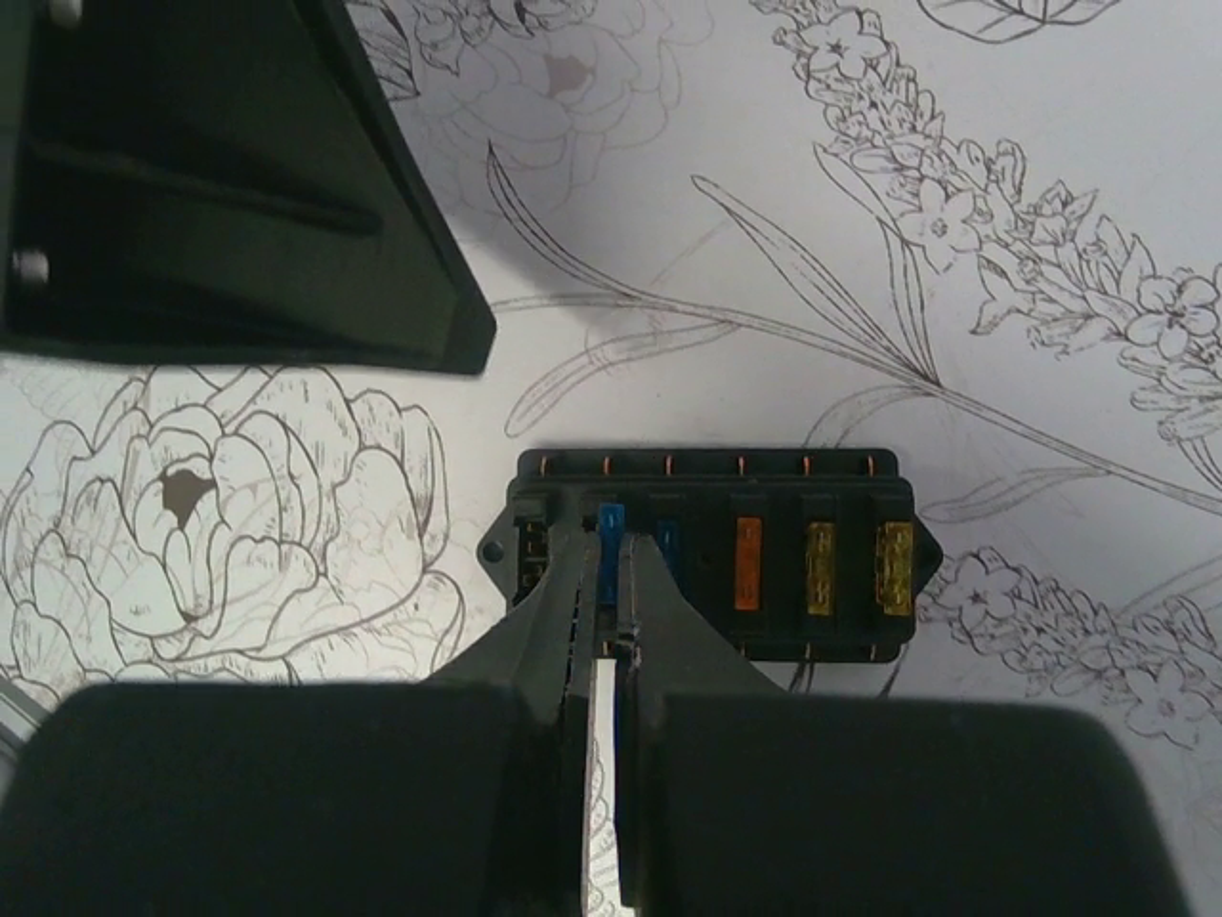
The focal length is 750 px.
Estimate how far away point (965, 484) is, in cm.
18.9
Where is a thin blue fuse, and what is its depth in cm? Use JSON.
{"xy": [608, 539], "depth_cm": 13.8}
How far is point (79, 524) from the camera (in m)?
0.21
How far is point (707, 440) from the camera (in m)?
0.20
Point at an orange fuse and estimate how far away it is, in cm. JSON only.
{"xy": [747, 560], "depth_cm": 16.3}
